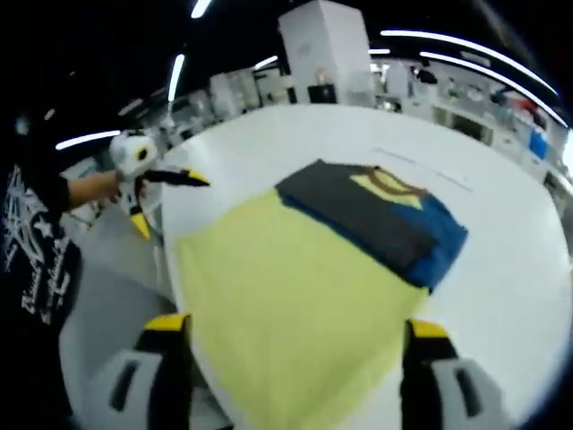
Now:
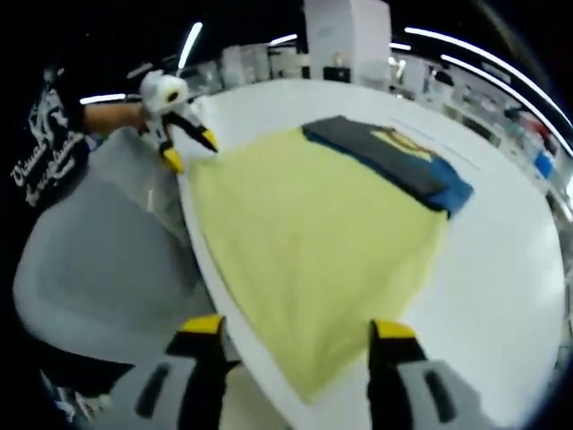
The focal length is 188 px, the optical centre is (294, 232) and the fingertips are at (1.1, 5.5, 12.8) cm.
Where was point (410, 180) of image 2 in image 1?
[391, 248]
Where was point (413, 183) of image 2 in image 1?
[394, 252]
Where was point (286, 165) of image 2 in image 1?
[260, 246]
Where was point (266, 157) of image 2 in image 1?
[241, 235]
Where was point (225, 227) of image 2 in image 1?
[209, 323]
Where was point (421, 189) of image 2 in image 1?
[402, 259]
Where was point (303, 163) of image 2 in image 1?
[276, 242]
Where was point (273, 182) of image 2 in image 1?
[247, 272]
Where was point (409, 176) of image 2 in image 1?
[391, 242]
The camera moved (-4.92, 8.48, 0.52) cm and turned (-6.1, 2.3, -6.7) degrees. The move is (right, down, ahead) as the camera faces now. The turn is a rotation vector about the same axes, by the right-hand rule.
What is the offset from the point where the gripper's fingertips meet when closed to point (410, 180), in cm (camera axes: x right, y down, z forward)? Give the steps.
Same point in image 1: (391, 248)
Lens distortion: too large to triangulate
Depth ~ 22.2 cm
Right of the camera ~ 16.4 cm
Down from the camera ~ -7.4 cm
Offset = (right, down, depth) - fingertips = (16.4, -7.4, 22.2) - (1.1, 5.5, 12.8) = (15.3, -12.9, 9.4) cm
Is that point where the fingertips would close? no
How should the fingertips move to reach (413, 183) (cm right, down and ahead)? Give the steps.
Same point in image 1: (394, 252)
Lens distortion: too large to triangulate
Depth ~ 21.7 cm
Right of the camera ~ 16.5 cm
Down from the camera ~ -6.9 cm
Offset = (right, down, depth) - fingertips = (16.5, -6.9, 21.7) - (1.1, 5.5, 12.8) = (15.4, -12.4, 8.9) cm
Is that point where the fingertips would close? no
